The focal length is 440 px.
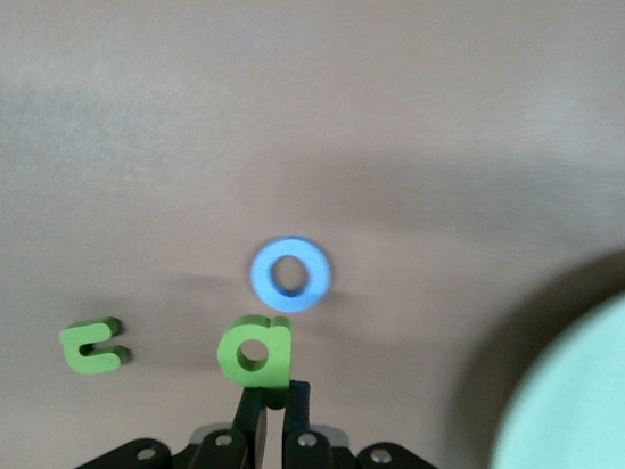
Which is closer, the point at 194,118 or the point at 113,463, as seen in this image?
the point at 113,463

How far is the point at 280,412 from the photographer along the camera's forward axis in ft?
0.68

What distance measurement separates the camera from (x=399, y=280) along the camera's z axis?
0.646ft

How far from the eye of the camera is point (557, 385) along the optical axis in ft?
0.63

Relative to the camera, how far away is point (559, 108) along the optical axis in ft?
0.61

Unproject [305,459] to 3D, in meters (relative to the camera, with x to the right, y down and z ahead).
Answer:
(-0.002, 0.056, 0.107)

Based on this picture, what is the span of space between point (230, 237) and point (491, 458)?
16.6 centimetres

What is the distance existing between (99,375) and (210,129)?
0.415ft

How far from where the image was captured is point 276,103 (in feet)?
0.60

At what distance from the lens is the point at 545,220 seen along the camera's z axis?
0.19 meters

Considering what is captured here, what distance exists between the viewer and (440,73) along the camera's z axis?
182 mm

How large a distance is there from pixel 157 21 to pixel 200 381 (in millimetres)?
157

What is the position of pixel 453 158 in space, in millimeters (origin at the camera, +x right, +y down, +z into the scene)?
(59, -32, 188)

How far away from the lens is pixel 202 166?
0.19 metres

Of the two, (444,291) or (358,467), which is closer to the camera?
(358,467)

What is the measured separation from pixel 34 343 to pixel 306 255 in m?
0.14

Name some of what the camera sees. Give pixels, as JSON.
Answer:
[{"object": "blue ring letter", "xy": [292, 274]}, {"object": "green letter", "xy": [256, 350]}]

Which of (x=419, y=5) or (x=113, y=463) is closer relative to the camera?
(x=113, y=463)
